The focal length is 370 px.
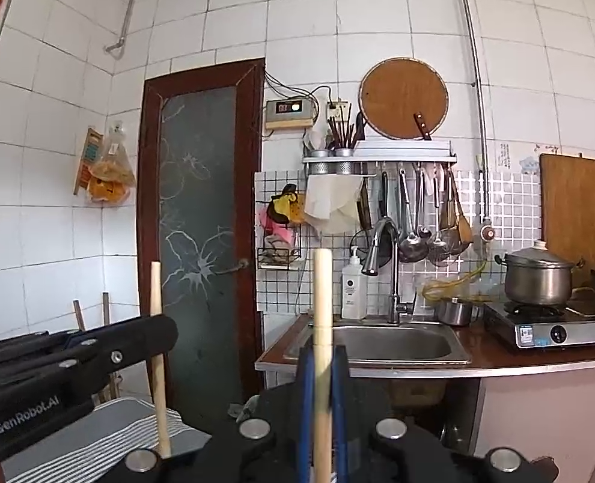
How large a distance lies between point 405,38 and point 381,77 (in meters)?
0.24

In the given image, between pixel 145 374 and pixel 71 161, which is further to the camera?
pixel 145 374

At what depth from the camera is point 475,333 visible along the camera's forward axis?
1.13 m

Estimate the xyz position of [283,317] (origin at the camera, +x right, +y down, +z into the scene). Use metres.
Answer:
(-0.059, 0.321, 1.543)

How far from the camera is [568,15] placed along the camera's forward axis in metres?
1.20

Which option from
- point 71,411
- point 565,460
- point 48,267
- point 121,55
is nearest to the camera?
point 71,411

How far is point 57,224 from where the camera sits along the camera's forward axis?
143.6 centimetres

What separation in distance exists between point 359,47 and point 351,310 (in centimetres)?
111.6

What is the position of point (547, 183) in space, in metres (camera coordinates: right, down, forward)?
(1.027, -0.256, 1.266)

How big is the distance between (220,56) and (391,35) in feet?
2.60

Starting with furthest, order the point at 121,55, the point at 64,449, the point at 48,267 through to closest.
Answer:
the point at 121,55 > the point at 48,267 > the point at 64,449

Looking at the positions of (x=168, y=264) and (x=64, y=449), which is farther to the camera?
(x=168, y=264)

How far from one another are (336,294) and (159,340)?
1353mm

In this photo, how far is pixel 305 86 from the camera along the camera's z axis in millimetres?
1490

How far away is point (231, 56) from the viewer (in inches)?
61.70

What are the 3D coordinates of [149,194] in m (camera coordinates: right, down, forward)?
(-0.715, -0.233, 1.685)

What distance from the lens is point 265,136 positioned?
1.54 meters

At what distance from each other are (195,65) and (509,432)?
1.96m

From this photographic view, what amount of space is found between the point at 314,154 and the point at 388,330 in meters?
0.72

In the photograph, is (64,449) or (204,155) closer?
(64,449)

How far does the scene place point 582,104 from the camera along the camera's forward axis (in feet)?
4.01

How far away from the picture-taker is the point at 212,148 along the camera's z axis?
5.279 ft

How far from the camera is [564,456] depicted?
0.83 m
